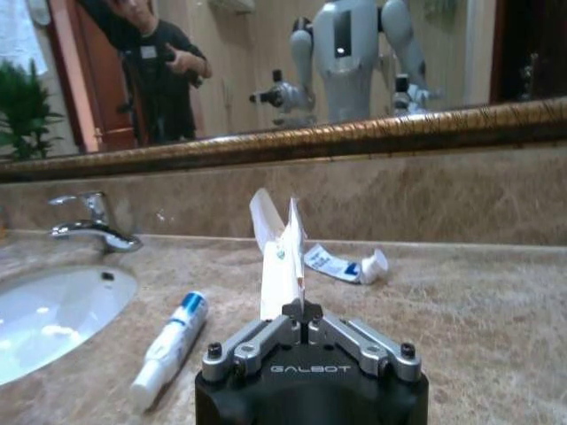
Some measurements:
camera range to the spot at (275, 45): 2.7 meters.
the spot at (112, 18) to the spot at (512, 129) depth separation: 1.2 meters.
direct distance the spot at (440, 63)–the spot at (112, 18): 2.4 meters.
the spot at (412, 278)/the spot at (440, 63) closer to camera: The spot at (412, 278).
